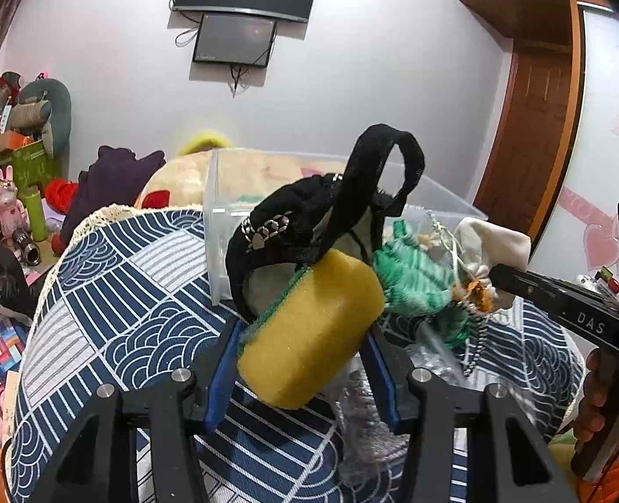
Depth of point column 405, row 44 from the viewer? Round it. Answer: 127cm
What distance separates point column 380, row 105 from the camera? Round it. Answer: 148cm
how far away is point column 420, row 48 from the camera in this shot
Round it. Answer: 130cm
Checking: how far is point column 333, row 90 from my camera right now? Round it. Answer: 137cm
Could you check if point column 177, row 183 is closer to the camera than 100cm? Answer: yes
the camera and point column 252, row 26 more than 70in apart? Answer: no
